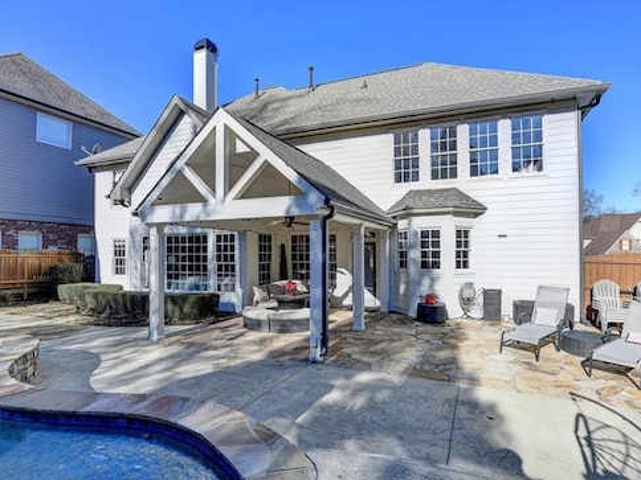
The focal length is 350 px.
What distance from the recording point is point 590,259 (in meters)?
10.1

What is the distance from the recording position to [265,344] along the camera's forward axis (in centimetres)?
802

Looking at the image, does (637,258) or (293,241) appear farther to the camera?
(293,241)

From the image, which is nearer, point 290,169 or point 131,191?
point 290,169

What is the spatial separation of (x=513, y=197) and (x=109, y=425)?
1093 centimetres

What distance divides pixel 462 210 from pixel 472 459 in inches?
321

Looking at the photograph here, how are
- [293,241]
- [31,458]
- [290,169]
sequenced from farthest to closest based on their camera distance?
[293,241]
[290,169]
[31,458]

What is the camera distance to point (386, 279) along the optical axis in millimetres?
11747

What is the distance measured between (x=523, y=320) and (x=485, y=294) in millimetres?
2482

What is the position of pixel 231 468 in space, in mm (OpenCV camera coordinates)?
(-829, 2145, 3295)

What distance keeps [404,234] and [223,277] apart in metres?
6.86

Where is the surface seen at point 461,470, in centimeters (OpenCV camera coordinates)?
(131, 214, 316)

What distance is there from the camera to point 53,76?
2108 centimetres

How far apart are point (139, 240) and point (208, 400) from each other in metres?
11.6

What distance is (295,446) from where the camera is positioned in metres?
3.60

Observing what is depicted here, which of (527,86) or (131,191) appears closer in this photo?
(527,86)

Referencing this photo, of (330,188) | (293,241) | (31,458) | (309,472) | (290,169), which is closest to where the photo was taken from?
(309,472)

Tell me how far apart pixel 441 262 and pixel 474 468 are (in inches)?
308

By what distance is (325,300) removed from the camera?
6921 mm

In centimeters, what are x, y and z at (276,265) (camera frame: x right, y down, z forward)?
(-167, 97, 1364)

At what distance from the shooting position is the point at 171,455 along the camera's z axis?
156 inches

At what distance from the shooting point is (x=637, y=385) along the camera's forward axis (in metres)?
5.10

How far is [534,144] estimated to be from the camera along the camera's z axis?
1019 cm
